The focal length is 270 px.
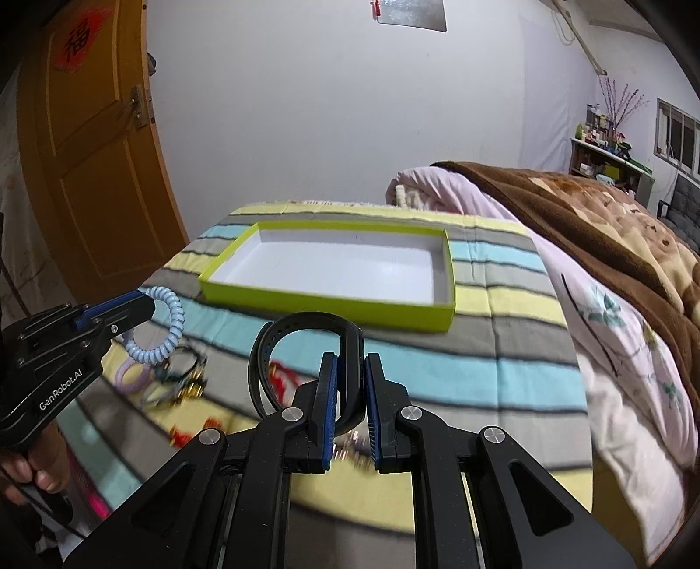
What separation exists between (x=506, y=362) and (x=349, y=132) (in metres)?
1.301

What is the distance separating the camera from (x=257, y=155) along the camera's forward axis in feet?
3.743

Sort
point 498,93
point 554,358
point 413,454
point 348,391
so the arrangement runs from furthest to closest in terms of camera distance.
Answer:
point 498,93, point 554,358, point 348,391, point 413,454

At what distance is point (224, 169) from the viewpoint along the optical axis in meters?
1.139

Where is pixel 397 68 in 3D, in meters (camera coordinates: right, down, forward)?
(0.244, -1.124, 0.980)

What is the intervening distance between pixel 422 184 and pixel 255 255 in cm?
49.6

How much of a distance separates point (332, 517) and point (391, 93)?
4.928ft

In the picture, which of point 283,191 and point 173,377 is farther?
point 283,191

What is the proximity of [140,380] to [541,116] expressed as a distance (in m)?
2.308

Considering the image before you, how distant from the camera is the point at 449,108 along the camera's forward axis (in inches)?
45.33

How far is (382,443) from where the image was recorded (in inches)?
2.59

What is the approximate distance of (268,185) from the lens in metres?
1.250

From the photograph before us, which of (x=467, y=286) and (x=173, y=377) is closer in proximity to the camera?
(x=173, y=377)

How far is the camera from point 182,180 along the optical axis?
43.71 inches

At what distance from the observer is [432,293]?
0.283m

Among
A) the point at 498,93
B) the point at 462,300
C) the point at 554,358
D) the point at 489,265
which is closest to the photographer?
the point at 554,358

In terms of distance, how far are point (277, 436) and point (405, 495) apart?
13.0 centimetres

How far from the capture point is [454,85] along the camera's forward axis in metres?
1.062

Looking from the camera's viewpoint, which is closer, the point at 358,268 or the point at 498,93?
the point at 358,268

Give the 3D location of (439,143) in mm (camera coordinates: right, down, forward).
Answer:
(511, -843, 1278)

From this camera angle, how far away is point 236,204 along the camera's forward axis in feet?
4.164

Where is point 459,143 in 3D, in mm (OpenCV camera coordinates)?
(645, -875, 1294)

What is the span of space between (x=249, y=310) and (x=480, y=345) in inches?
9.49
